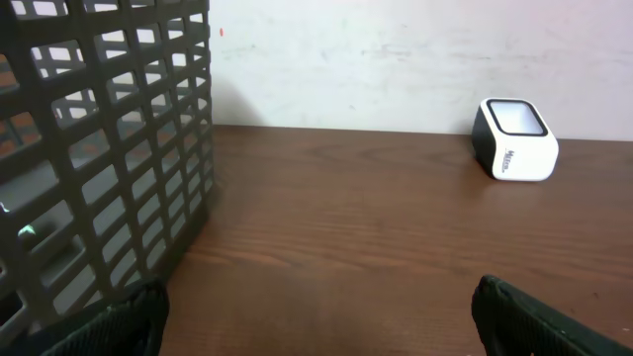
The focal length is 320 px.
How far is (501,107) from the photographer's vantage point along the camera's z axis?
488mm

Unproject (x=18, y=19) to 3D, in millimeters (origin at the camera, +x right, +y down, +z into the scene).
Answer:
(-118, -62, 125)

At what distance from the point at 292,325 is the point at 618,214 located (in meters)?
0.433

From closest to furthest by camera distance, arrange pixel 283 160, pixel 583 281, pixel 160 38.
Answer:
pixel 160 38 < pixel 583 281 < pixel 283 160

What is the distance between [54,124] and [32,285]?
7.7cm

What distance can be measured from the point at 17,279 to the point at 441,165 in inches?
19.13

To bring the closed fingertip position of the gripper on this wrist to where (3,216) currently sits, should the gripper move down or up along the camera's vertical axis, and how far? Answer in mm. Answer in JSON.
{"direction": "up", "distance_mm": 18}

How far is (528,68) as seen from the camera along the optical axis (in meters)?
0.531

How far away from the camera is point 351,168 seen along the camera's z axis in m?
0.482

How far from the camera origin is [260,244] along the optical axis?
344mm

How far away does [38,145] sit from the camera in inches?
5.55

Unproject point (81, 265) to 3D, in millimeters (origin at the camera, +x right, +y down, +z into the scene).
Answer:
(-133, 49, 178)

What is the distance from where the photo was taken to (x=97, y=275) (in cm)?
19.3

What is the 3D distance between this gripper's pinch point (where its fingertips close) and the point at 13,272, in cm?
14.1

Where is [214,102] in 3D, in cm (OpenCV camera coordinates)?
(-19.3, -14.1, 59.1)

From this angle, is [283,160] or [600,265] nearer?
[600,265]

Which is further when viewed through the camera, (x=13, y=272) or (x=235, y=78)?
(x=235, y=78)

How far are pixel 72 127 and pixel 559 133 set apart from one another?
71.6cm

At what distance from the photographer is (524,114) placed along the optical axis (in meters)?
0.480

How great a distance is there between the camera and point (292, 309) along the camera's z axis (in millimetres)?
279

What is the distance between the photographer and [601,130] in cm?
58.2

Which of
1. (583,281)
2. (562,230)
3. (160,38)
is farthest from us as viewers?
(562,230)

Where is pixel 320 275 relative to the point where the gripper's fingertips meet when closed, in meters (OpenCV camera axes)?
(0.003, 0.060, 0.216)

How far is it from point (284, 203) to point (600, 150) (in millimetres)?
563

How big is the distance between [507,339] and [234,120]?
0.586 m

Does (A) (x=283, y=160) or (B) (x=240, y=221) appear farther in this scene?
(A) (x=283, y=160)

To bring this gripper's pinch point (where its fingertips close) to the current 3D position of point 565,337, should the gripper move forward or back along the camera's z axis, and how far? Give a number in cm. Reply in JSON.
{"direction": "back", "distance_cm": 3.3}
